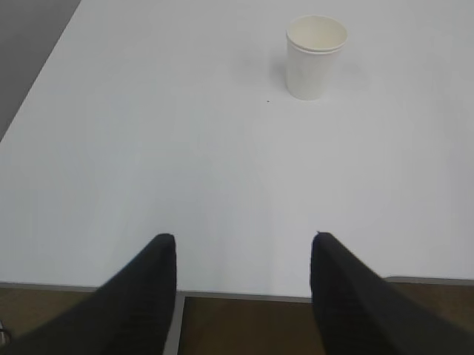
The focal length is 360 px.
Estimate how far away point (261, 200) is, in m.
0.400
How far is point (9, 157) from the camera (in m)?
0.431
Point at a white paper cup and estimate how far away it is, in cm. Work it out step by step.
Location: (316, 38)
Endpoints: (287, 46), (332, 65)
Apparent size = sqrt((332 - 287)**2 + (65 - 46)**2) = 49 px
Physical size ~ 6.0 cm
Distance from the camera = focal length * physical size / apparent size = 360 * 6.0 / 49 = 44.1 cm
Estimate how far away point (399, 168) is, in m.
0.429
